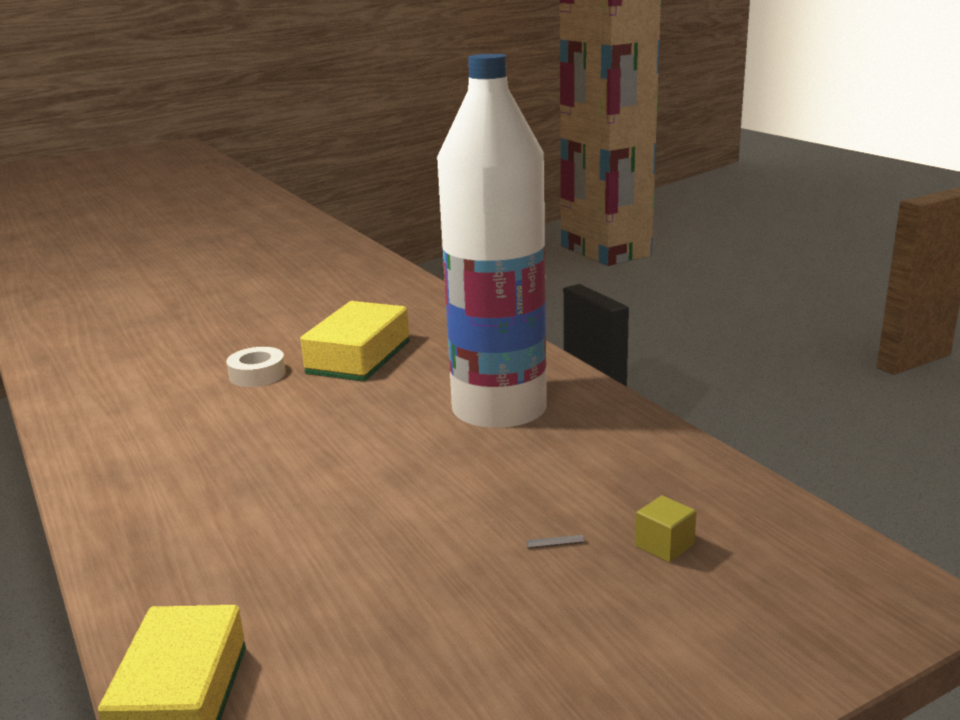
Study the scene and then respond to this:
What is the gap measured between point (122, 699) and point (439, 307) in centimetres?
67.7

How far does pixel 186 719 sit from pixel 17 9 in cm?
274.6

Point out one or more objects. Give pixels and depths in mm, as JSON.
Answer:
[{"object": "bottle", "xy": [494, 254], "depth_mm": 782}, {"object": "block", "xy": [665, 528], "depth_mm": 649}]

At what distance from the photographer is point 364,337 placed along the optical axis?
0.944 metres

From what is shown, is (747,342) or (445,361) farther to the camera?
(747,342)

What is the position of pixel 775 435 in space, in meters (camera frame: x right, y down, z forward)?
(0.791, 0.202, 2.560)

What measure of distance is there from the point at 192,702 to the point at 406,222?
3483 millimetres

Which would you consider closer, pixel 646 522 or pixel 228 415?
pixel 646 522

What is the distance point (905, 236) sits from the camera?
2.714m

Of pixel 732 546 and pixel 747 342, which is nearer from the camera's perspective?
pixel 732 546

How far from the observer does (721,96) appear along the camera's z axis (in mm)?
5211

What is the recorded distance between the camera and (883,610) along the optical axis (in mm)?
604

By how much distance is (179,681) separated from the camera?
0.522m

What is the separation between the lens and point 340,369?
949mm

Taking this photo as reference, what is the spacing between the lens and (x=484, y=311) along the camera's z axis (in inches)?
31.63

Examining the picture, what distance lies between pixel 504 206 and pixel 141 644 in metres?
0.418

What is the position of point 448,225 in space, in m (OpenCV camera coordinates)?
(-0.026, -0.112, 0.793)

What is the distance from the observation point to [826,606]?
610 millimetres
